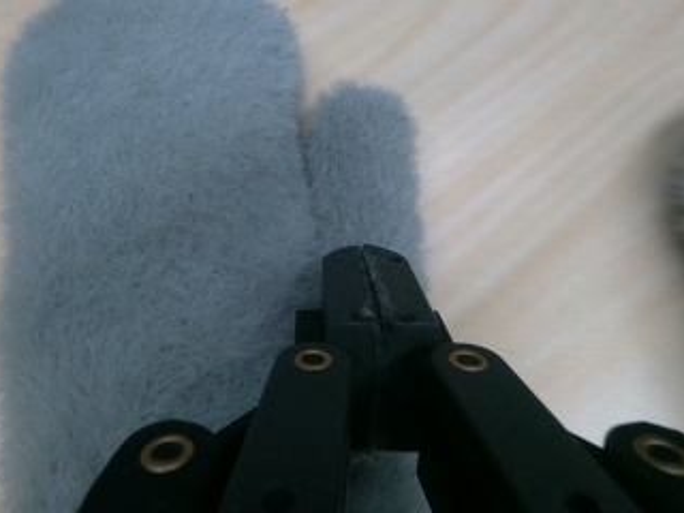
<question>How far into the scene is the spot at <563, 328>, counting from the camera?</question>
<answer>about 12.4 centimetres</answer>
<question>What is the distance between the camera and the spot at <26, 165>?</question>
<answer>about 12.3 centimetres</answer>
<question>How far is the spot at <554, 338> from me, looking through this camera?</question>
<answer>about 12.3 centimetres</answer>
<question>what depth is the spot at <253, 24> at</question>
<answer>about 15.4 centimetres</answer>
